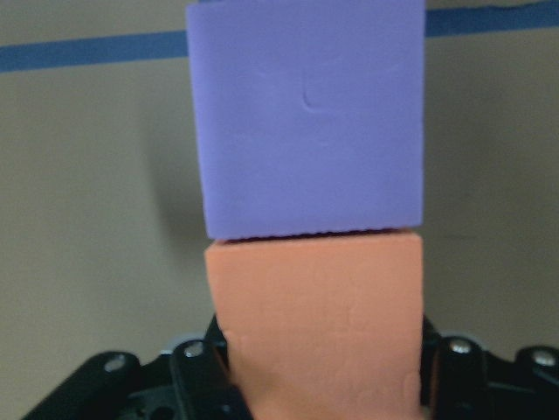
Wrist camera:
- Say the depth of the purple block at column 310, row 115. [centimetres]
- approx. 10.1 cm
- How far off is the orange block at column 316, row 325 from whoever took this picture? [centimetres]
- approx. 11.3 cm
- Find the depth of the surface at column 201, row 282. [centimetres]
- approx. 18.1 cm
